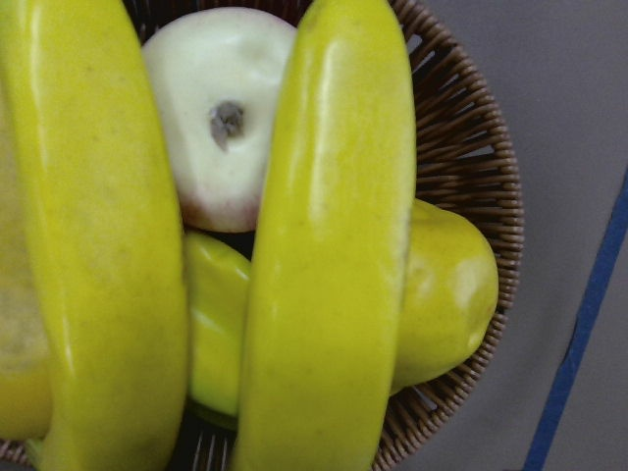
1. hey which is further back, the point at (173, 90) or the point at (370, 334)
That's the point at (173, 90).
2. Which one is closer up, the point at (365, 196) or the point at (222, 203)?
It looks like the point at (365, 196) is nearer.
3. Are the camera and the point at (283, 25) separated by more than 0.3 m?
no
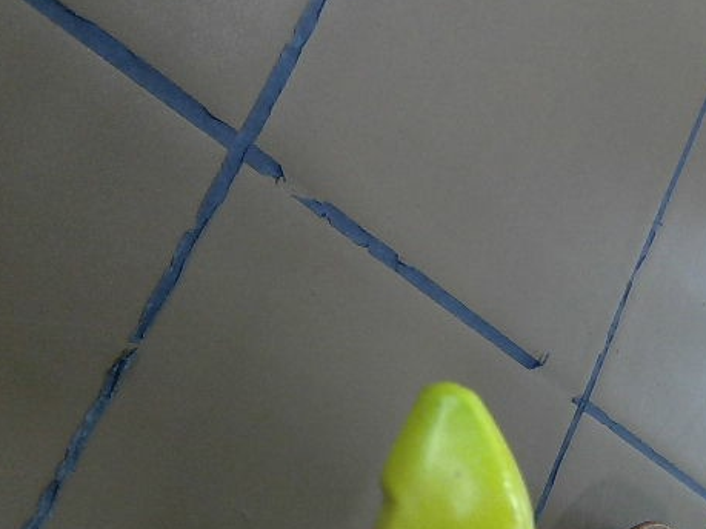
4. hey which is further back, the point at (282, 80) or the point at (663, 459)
That's the point at (663, 459).
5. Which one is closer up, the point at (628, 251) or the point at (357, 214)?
It looks like the point at (357, 214) is nearer.
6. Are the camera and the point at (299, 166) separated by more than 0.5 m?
no
